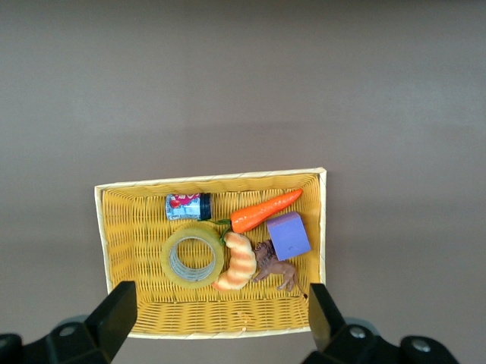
Prompt: If this photo were rotated a quarter turn clockwise, would the purple block at pixel (285, 227) end up below or above the tape at pixel (186, 277)?
Response: below

Prompt: If this image were mirrored left-to-right, would the purple block at pixel (285, 227) then be to the right or left of the tape at pixel (186, 277)?
Response: left

